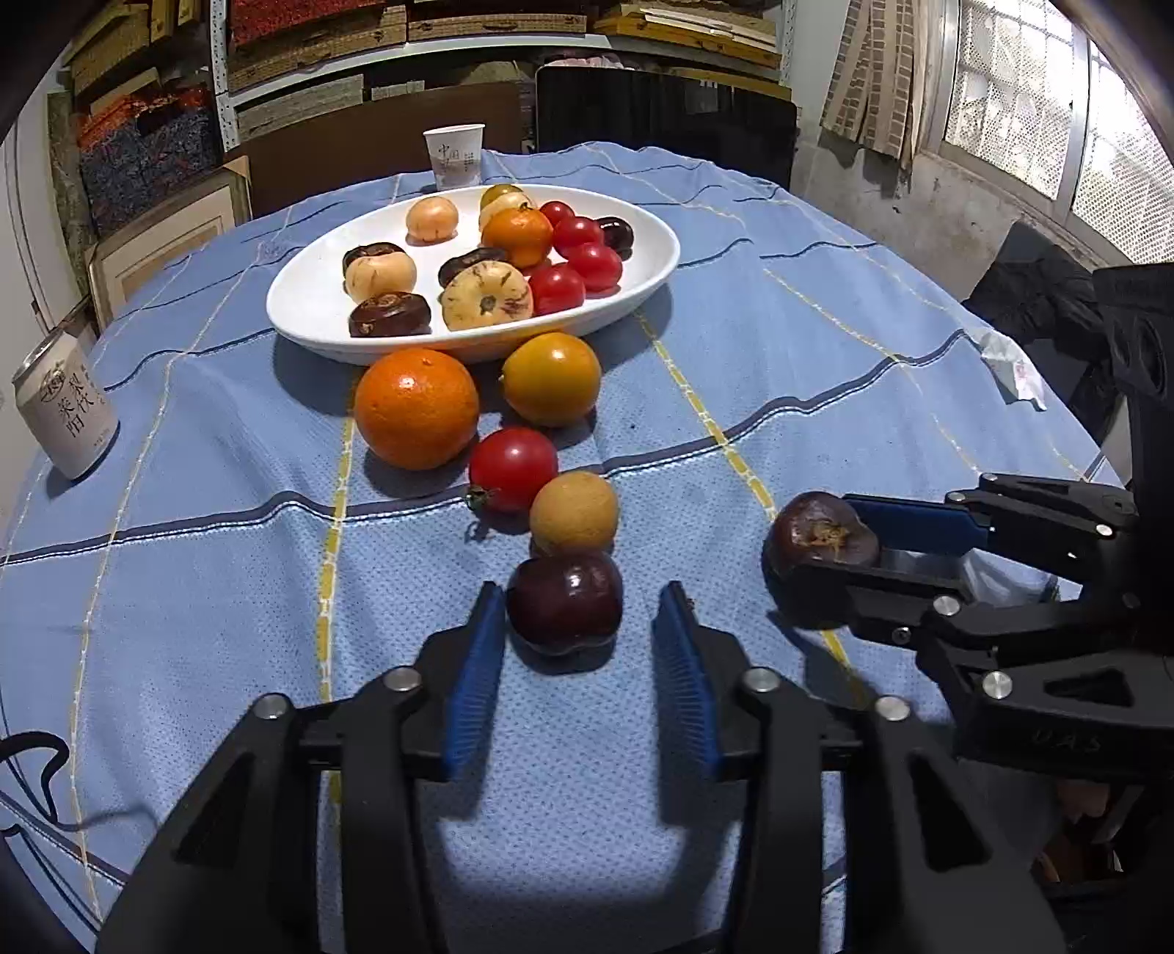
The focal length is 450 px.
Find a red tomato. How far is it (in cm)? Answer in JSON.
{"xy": [515, 461], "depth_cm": 14.2}
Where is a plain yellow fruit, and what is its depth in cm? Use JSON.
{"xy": [552, 376], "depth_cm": 16.3}
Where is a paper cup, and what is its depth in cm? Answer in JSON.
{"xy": [454, 147], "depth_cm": 39.4}
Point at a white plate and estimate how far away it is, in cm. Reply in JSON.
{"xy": [307, 306], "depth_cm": 22.0}
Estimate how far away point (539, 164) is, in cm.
53.5
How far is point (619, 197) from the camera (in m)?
0.42
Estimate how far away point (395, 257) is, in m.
0.21
